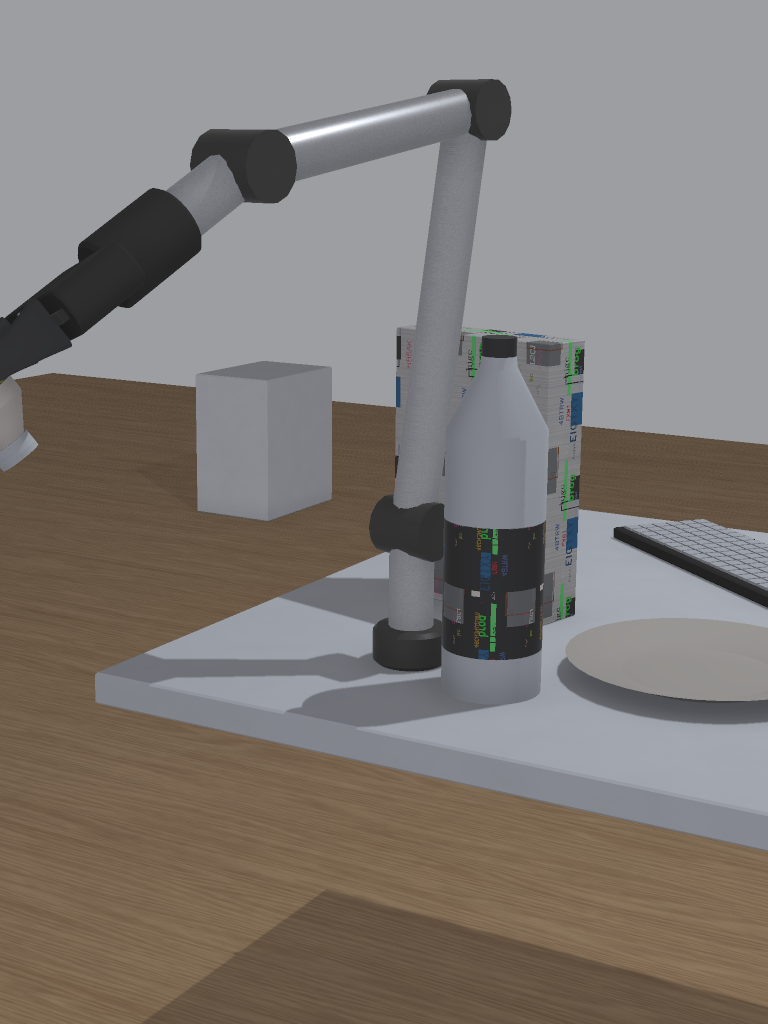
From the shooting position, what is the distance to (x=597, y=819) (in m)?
2.79

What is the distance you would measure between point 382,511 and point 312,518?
347.0 centimetres

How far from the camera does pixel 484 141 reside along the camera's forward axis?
1.48m

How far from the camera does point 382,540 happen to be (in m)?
1.50

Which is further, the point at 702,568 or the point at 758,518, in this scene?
the point at 758,518

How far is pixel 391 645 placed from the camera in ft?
4.94

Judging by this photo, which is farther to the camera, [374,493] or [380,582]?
[374,493]

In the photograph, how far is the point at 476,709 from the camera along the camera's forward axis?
1.41m

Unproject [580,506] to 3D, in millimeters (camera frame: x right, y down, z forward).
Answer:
(613, -17, 5167)

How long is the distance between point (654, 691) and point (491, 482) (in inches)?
9.13

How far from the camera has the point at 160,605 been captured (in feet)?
13.23

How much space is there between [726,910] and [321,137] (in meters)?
1.58

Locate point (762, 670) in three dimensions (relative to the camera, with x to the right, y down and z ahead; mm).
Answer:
(345, 144, 1509)

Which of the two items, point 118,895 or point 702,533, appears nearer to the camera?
point 702,533

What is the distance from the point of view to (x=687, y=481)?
556.3cm

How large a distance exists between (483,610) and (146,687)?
0.31 meters

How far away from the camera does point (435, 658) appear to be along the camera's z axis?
1510mm
